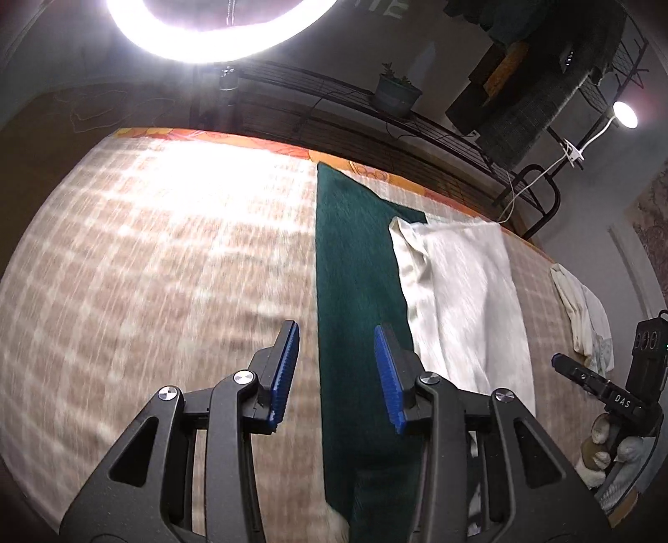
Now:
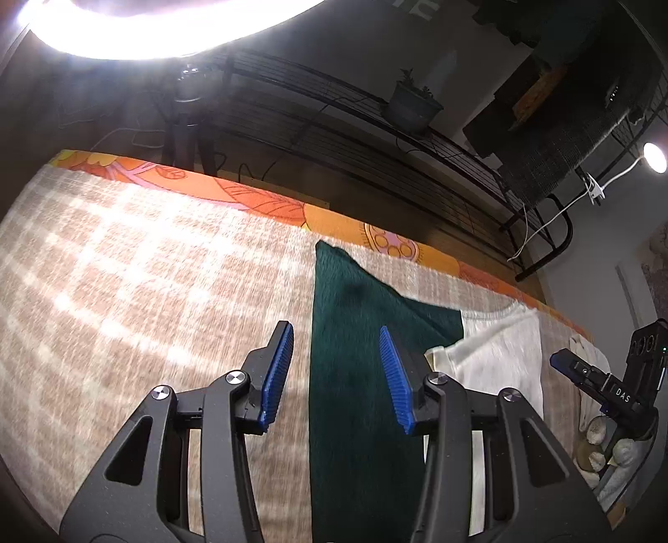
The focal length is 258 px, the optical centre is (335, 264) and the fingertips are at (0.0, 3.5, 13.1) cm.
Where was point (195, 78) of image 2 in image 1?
[232, 75]
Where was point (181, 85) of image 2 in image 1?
[223, 79]
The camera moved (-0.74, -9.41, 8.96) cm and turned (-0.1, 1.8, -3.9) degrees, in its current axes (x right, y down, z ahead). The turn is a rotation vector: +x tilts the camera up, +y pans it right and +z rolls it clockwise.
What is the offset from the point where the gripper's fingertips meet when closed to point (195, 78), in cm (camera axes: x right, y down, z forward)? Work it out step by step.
Same point in image 1: (232, 75)
Lens distortion: too large to triangulate
Depth ~ 14.1 cm
Right of the camera ~ -11.0 cm
Down from the camera ~ -14.7 cm
Offset = (right, down, depth) - fingertips = (-11.0, -14.7, 14.1) - (0.0, 3.5, 13.1) = (-11.0, -18.2, 1.0) cm
If I closed now, would that point be between the fingertips? no
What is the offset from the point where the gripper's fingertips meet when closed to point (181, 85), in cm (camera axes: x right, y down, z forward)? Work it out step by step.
Same point in image 1: (223, 79)
Lens distortion: too large to triangulate
Depth ~ 13.9 cm
Right of the camera ~ -12.2 cm
Down from the camera ~ -14.2 cm
Offset = (right, down, depth) - fingertips = (-12.2, -14.2, 13.9) - (0.0, 3.5, 13.1) = (-12.2, -17.7, 0.8) cm
If I closed now, would that point be between the fingertips? no
